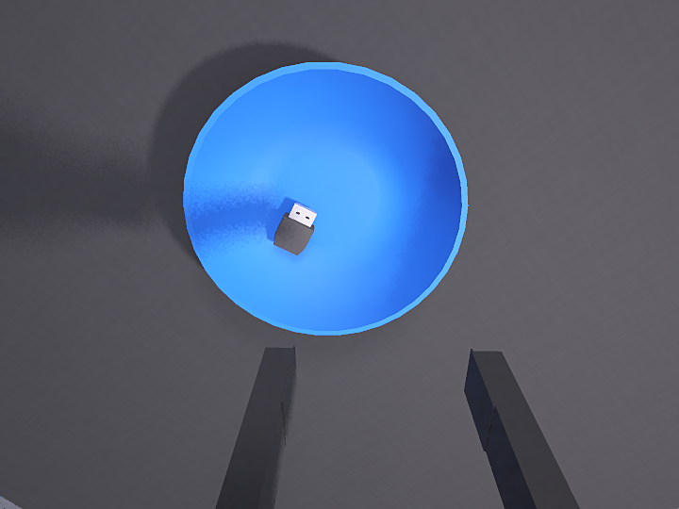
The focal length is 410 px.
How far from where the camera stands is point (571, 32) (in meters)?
0.21

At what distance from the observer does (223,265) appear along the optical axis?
0.23m

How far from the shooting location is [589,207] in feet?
0.81

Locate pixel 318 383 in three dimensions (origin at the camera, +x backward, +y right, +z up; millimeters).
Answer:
(-302, -16, -95)

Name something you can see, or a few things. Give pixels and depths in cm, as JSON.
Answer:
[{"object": "plug", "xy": [295, 229], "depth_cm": 23.7}, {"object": "bowl", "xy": [339, 172], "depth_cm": 23.6}]

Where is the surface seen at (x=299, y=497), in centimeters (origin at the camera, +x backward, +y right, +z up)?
(-35.2, -3.4, -20.9)

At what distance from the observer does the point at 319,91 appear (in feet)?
0.66

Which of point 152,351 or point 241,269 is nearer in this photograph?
point 241,269

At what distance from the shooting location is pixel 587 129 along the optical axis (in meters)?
0.23

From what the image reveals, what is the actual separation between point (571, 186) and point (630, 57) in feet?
0.23

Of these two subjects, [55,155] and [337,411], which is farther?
[337,411]

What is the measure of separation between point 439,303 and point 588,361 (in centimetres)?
12.1

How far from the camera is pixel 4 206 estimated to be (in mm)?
249

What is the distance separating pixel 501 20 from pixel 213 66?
0.495 feet

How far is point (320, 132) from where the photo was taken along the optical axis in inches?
8.92

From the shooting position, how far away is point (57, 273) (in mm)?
267

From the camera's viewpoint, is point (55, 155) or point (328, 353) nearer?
point (55, 155)
